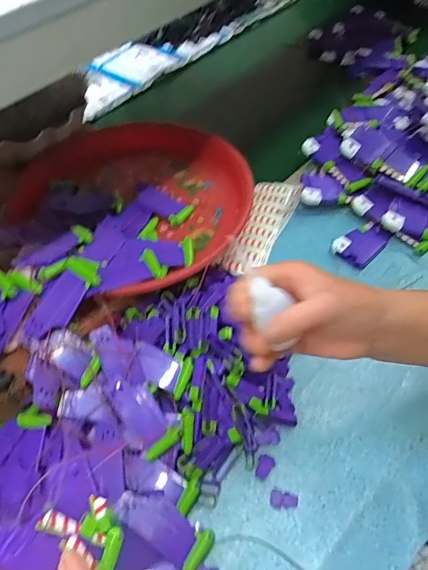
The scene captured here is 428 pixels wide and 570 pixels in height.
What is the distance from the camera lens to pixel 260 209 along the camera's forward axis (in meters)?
0.672

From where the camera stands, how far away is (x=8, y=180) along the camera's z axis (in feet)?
2.338

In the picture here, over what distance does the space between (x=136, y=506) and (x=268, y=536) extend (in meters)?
0.127

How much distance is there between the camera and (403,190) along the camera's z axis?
2.059 ft

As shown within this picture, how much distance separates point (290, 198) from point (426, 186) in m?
0.193

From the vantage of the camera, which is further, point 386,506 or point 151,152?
point 151,152

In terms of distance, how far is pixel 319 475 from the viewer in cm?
45.5

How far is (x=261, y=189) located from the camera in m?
0.709

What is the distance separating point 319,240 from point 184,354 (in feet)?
0.909

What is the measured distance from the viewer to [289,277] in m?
0.352

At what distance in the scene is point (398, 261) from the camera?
60.9 centimetres

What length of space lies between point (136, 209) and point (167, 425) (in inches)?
11.30

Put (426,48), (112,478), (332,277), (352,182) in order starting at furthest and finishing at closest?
(426,48) → (352,182) → (112,478) → (332,277)

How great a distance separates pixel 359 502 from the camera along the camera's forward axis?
0.438m

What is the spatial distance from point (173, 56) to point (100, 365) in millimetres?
822

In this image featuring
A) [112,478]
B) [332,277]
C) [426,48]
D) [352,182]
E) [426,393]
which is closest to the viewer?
[332,277]

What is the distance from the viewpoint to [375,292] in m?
0.354

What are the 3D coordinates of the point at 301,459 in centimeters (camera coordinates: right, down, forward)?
(9.0, 18.0, 46.6)

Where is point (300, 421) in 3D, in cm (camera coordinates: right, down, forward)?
(9.3, 14.7, 48.8)

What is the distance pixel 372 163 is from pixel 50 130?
0.463 metres

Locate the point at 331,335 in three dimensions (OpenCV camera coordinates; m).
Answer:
(0.089, 0.039, 0.344)

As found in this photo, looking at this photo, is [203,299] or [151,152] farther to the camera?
[151,152]

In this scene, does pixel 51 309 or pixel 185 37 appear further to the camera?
pixel 185 37
